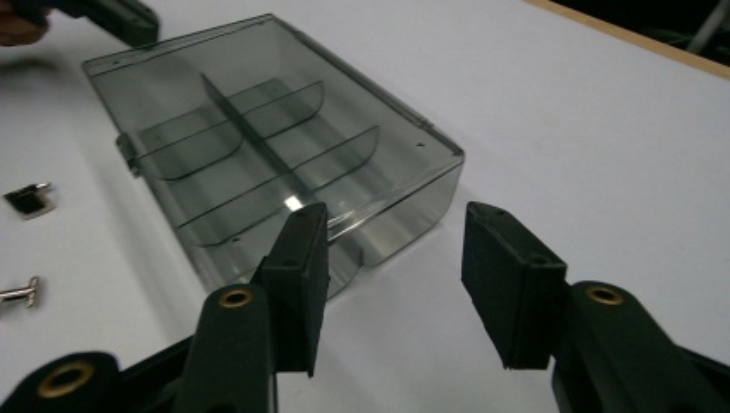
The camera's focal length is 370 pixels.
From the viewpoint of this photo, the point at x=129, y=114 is 23.5cm away.
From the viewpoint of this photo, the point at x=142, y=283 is 18.1cm away.
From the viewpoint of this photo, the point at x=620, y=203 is 21.5cm away.
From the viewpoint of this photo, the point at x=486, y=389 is 15.3cm away.
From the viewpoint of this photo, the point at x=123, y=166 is 23.1cm away.
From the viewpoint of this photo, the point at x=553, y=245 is 19.8cm away.
